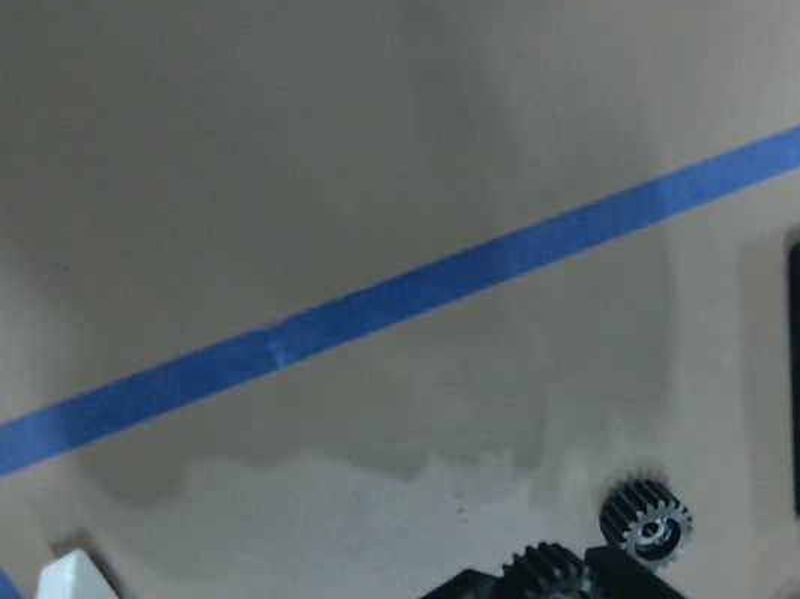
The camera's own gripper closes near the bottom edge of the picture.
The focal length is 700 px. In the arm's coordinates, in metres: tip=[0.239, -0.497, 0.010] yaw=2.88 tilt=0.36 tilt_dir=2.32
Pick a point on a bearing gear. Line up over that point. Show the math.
Bearing gear: at (646, 521)
Where the gripper would land: (513, 534)
Error right in the image ≈ 0.032 m
Error up in the image ≈ 0.003 m
Image right, in the arm's axes = (cos(yaw), sin(yaw)) = (cos(2.88), sin(2.88)) = (-0.966, 0.259)
Image up, in the arm's axes = (-sin(yaw), cos(yaw)) = (-0.259, -0.966)
Move = error right · image right + error up · image up = 0.032 · (-0.966, 0.259) + 0.003 · (-0.259, -0.966) = (-0.032, 0.005) m
Goal = tip + move = (0.239, -0.497) + (-0.032, 0.005) = (0.207, -0.492) m
Length of the move = √((-0.032)² + 0.005²) = 0.032 m
Already lined up (within 0.02 m)? 0.032 ≥ 0.02, so no
